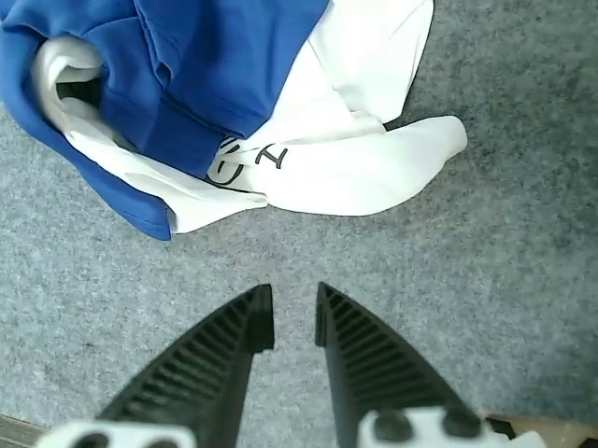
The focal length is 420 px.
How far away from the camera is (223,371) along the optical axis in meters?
0.093

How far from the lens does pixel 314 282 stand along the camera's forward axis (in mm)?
273

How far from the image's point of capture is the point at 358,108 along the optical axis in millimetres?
240

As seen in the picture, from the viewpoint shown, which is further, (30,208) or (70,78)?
(30,208)

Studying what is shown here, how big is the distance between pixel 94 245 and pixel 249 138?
151 millimetres

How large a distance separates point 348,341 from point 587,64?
218 millimetres

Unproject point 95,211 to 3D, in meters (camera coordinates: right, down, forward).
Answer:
(-0.147, -0.010, 0.307)

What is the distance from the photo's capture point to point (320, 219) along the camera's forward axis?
0.268 metres

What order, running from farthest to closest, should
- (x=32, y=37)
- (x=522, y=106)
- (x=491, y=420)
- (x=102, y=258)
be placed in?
1. (x=102, y=258)
2. (x=491, y=420)
3. (x=522, y=106)
4. (x=32, y=37)

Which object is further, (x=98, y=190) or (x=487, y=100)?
(x=98, y=190)

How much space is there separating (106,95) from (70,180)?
0.451 feet

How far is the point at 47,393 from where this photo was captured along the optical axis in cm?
33.3

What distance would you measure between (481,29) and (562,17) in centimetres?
4.1

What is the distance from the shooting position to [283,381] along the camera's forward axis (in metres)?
0.284

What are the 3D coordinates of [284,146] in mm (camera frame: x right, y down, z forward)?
(-7, -44, 236)

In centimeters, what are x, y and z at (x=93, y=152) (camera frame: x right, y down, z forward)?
(-8.8, -3.1, 18.3)

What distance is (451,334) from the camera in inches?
9.96

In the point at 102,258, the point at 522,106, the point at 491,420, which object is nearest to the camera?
the point at 522,106

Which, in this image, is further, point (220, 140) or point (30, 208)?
point (30, 208)

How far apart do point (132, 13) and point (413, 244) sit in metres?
0.194

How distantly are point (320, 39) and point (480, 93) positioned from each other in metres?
0.096

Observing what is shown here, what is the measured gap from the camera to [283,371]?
0.929 ft

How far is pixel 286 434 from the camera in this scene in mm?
287
